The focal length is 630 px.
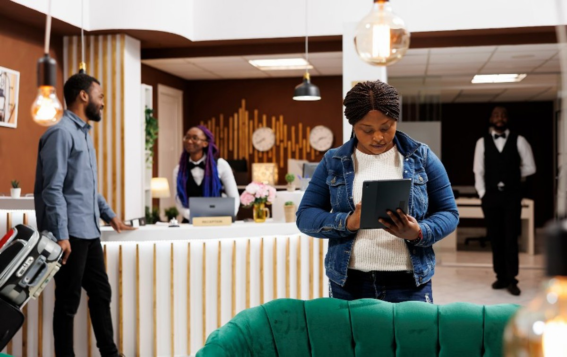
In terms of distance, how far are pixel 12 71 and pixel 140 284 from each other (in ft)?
8.60

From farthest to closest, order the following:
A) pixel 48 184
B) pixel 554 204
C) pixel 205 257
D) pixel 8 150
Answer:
pixel 554 204 > pixel 8 150 > pixel 205 257 > pixel 48 184

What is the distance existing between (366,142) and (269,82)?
875cm

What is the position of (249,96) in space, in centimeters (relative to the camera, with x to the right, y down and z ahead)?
(-58, -141, 1092)

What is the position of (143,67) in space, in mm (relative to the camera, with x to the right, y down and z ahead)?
(-2040, -1617, 9234)

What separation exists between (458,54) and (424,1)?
1.75 meters

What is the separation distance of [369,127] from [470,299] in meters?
4.89

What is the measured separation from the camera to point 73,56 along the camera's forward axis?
22.0 feet

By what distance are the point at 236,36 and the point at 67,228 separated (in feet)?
11.6

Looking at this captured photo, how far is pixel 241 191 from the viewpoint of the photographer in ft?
34.2

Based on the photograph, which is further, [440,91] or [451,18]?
[440,91]

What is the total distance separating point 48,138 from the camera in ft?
12.0

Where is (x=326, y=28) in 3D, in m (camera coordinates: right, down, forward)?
(0.43, -1.52, 6.43)

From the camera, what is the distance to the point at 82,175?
12.4 feet

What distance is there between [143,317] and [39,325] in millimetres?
697

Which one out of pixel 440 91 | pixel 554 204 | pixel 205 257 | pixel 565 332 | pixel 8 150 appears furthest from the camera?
pixel 554 204

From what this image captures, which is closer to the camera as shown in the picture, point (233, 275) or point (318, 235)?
point (318, 235)

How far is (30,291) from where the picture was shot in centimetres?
320

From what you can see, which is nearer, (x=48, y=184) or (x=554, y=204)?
(x=48, y=184)

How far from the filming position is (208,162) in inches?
214

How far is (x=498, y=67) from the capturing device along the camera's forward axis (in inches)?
356

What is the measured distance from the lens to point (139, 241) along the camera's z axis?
4.53 meters

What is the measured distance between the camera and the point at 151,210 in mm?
7105
